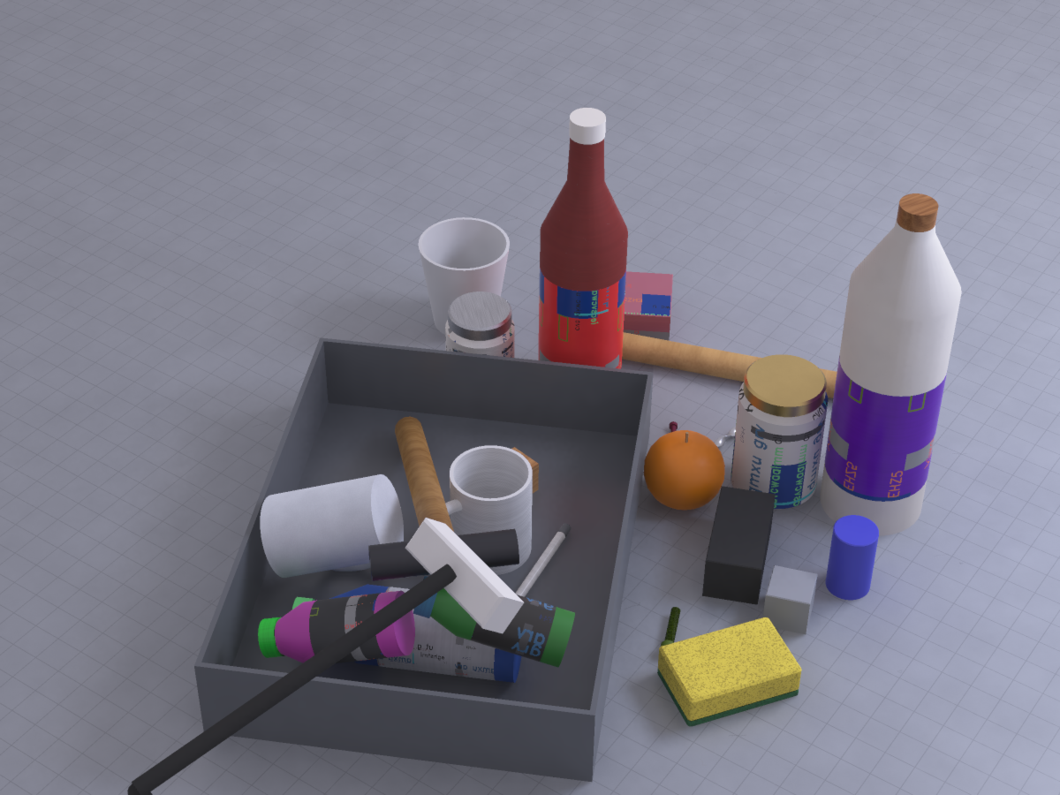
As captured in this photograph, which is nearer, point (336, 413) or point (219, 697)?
point (219, 697)

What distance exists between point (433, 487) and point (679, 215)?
586 millimetres

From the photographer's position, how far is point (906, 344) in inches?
61.32

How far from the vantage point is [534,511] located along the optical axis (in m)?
1.705

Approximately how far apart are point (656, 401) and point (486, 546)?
0.402m

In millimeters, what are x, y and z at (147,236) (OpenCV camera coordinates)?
(-391, -165, 2020)

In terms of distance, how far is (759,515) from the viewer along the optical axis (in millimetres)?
1648

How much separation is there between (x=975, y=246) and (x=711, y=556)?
58.5cm

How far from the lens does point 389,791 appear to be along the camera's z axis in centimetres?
147.5

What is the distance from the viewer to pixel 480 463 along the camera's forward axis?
1.650 meters

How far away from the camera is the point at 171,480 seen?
1.736 metres

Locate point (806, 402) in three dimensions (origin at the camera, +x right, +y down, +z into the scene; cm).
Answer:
(22.9, 0.4, 163.9)

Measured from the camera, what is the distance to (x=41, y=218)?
2042 millimetres

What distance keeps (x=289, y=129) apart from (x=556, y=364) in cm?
58.3

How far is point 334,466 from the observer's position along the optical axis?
1.748 metres

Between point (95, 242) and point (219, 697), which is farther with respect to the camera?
point (95, 242)

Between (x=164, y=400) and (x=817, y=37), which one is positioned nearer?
(x=164, y=400)
